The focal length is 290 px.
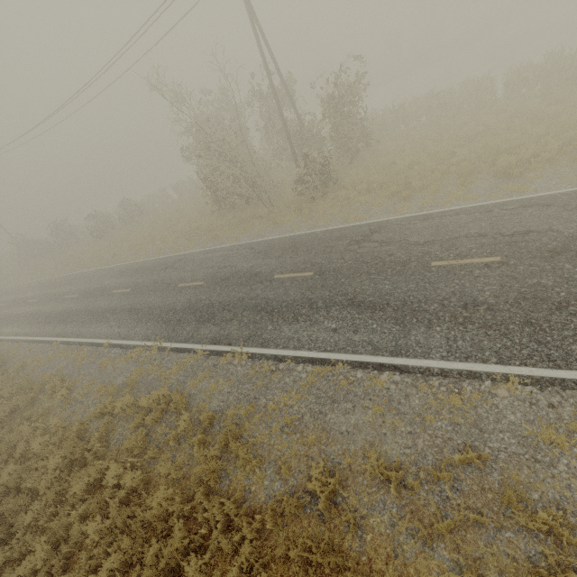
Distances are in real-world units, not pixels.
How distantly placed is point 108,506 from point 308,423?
546 cm

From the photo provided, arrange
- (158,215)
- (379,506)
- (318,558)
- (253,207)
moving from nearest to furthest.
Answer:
(318,558)
(379,506)
(253,207)
(158,215)

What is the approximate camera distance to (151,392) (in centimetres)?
896

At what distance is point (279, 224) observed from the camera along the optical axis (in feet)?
55.0

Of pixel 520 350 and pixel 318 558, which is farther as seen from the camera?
pixel 520 350

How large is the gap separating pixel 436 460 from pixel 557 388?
106 inches

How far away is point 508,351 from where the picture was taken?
623cm

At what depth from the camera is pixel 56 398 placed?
1145cm

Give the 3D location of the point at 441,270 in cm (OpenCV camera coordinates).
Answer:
(459, -53, 866)

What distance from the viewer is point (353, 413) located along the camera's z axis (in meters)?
6.65

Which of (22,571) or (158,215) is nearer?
(22,571)

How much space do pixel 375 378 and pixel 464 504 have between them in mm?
2795

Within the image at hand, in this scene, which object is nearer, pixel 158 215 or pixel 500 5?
pixel 158 215

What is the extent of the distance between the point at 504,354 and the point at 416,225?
6.21 metres

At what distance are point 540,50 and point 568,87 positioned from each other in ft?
52.1

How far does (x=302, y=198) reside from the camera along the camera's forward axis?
1844cm

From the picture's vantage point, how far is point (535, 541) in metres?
4.21

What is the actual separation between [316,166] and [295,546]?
16.6 meters

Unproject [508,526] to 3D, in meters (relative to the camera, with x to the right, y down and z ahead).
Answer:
(3.38, 3.64, 4.42)

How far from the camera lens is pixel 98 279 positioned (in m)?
20.9

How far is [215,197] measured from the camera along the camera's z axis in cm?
1950

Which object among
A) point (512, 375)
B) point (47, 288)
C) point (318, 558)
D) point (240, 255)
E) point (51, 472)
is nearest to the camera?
point (318, 558)
